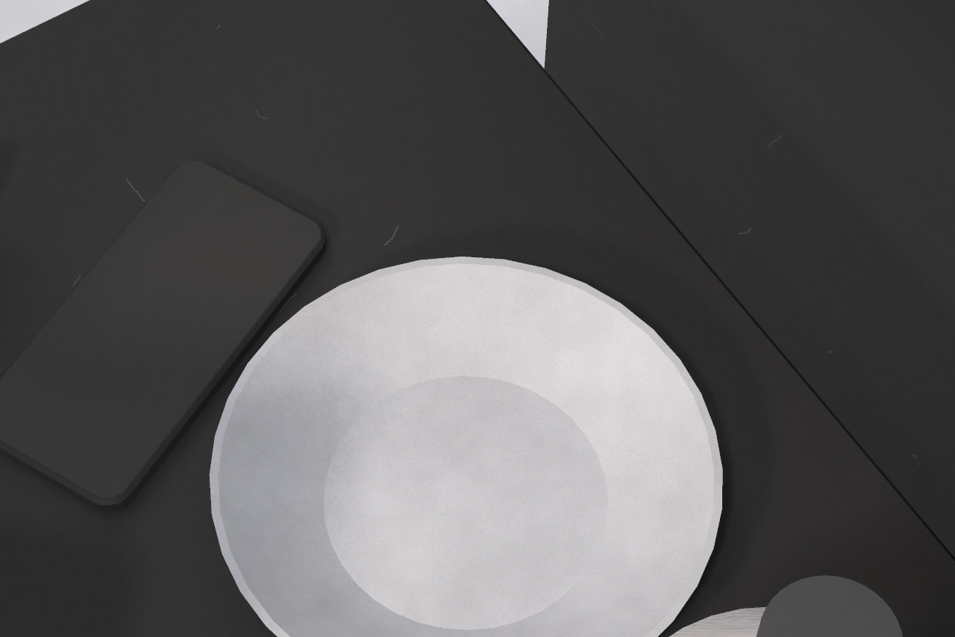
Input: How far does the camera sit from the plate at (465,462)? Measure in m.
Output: About 0.872 m from the camera.
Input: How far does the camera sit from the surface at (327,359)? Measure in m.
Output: About 0.880 m from the camera.
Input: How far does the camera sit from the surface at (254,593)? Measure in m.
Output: About 0.821 m from the camera.
